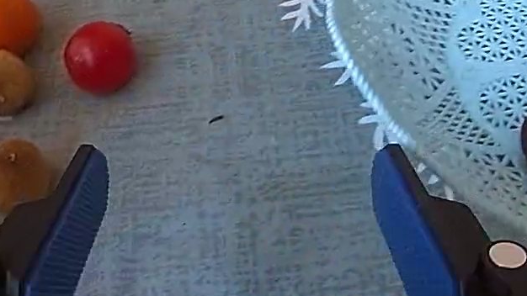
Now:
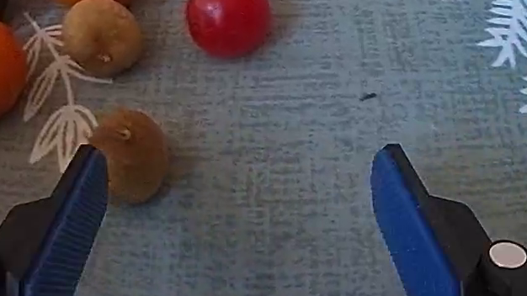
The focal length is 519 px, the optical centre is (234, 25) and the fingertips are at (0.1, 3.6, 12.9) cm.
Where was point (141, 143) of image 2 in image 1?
[23, 165]
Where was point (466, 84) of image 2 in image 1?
[308, 102]
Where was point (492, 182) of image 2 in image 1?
[328, 185]
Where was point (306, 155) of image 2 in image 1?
[164, 170]
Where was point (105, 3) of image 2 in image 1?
[0, 54]
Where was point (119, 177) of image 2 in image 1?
[7, 192]
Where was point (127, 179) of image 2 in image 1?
[14, 195]
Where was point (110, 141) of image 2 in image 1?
[0, 163]
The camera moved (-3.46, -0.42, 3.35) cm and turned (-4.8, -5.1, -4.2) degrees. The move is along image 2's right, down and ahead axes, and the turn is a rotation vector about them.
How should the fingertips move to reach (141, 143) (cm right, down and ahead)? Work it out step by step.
Match in image 1: (23, 165)
Lens distortion: too large to triangulate
Depth by eye ≈ 14.1 cm
Right of the camera = (x - centre x) · depth / focal length = (141 - 234) · 14.1 / 519 = -2.5 cm
Down from the camera = (y - centre y) · depth / focal length = (143 - 25) · 14.1 / 519 = 3.2 cm
From the fingertips = (right, down, depth) - fingertips = (-2.5, 3.2, 14.1) - (0.1, 3.6, 12.9) = (-2.6, -0.4, 1.2) cm
If I closed now, would that point be between the fingertips? maybe
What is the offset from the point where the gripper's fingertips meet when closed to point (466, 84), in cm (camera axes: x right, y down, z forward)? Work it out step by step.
Match in image 1: (308, 102)
Lens distortion: too large to triangulate
Depth by eye ≈ 16.3 cm
Right of the camera ≈ 7.9 cm
Down from the camera ≈ 2.0 cm
From the fingertips = (right, down, depth) - fingertips = (7.9, 2.0, 16.3) - (0.1, 3.6, 12.9) = (7.8, -1.6, 3.4) cm
If I closed now, would that point be between the fingertips? no
